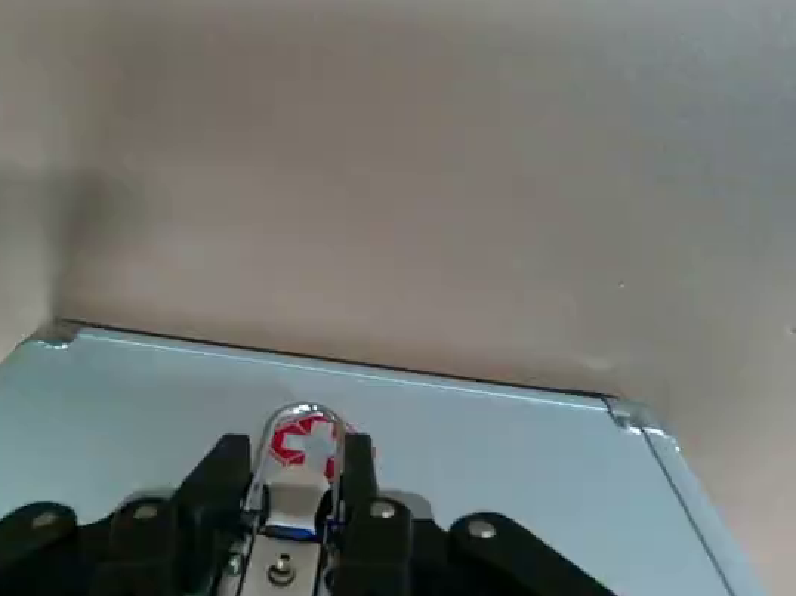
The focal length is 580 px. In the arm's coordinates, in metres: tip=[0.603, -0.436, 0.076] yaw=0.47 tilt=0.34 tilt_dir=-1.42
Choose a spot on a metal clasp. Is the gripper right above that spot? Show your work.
Metal clasp: at (281, 553)
Spot straight below the gripper: (294, 463)
Gap right in the image ≈ 0.001 m
Gap up in the image ≈ -0.004 m
Image right, in the arm's axes = (cos(yaw), sin(yaw)) = (cos(0.47), sin(0.47)) = (0.892, 0.453)
Image up, in the arm's axes = (-sin(yaw), cos(yaw)) = (-0.453, 0.892)
Move = gap right × image right + gap up × image up = 0.001 × (0.892, 0.453) + (-0.004) × (-0.453, 0.892) = (0.003, -0.003) m
Goal = tip + move = (0.603, -0.436) + (0.003, -0.003) = (0.606, -0.439) m
Distance to move = √(0.003² + (-0.003)²) = 0.004 m
Lined up (within 0.02 m)? 0.004 < 0.02, so yes
